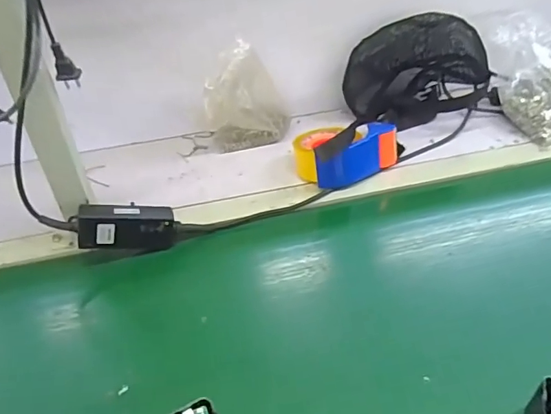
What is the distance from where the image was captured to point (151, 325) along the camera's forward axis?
651 mm

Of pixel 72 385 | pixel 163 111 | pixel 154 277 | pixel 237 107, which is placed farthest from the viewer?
pixel 163 111

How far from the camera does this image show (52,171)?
0.561m

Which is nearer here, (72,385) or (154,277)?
(72,385)

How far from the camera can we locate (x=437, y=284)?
691 mm

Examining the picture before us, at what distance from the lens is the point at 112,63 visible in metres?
0.806

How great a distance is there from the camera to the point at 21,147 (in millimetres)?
513

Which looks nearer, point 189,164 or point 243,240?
point 243,240

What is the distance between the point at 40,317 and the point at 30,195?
0.176 meters

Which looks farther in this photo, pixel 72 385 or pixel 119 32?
pixel 119 32

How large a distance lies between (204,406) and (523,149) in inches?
25.53

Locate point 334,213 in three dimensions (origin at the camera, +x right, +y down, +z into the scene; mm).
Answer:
(94, 11, 733)

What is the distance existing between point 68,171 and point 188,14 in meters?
0.438

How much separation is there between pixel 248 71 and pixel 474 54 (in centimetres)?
38.8

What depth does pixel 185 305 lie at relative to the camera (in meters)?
0.681

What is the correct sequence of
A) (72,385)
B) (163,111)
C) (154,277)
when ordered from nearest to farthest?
(72,385) < (154,277) < (163,111)

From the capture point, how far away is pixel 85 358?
0.604 m

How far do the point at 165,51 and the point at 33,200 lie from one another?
0.425 m

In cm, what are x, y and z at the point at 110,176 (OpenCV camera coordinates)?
(-27.3, -5.1, 76.6)

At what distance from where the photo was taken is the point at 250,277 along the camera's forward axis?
2.368 feet

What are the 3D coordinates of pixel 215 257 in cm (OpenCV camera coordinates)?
(-9.1, 7.6, 70.6)

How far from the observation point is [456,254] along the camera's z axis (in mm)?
594

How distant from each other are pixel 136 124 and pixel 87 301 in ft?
1.205
